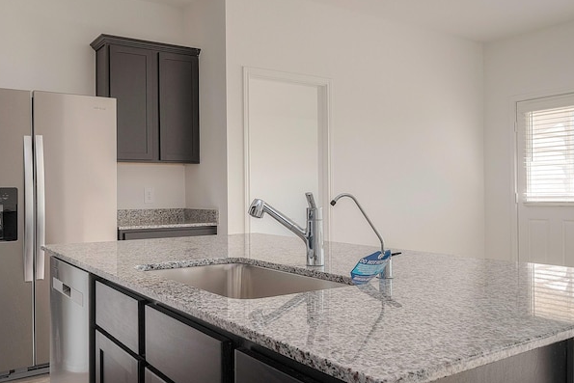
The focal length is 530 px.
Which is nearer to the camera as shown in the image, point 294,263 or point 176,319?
point 176,319

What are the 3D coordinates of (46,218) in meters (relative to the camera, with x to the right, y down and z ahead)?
(-1.50, 0.17, 3.32)

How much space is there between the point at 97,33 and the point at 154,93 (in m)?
0.66

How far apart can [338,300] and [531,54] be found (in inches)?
195

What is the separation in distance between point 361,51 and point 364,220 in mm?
1522

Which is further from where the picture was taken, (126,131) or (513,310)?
(126,131)

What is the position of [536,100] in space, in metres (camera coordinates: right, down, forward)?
(2.45, -0.89, 5.19)

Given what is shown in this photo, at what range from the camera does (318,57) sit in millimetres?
4508

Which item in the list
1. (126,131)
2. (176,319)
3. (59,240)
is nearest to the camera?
(176,319)

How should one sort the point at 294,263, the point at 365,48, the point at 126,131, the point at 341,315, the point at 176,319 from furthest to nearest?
1. the point at 365,48
2. the point at 126,131
3. the point at 294,263
4. the point at 176,319
5. the point at 341,315

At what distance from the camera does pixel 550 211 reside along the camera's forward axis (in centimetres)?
510

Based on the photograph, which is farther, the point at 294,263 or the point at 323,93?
the point at 323,93

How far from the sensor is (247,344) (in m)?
1.04

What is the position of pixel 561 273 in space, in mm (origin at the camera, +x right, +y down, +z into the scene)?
(810, 241, 1557)

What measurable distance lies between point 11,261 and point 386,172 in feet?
10.4

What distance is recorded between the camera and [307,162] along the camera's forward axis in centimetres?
535

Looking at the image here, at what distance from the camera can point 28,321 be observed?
3.29 m

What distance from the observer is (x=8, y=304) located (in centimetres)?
324

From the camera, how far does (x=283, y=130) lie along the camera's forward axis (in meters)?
5.22

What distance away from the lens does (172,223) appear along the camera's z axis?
4.30m

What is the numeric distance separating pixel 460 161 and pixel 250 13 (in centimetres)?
275

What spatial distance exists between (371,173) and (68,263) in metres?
3.23

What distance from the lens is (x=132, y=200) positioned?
4.25 m
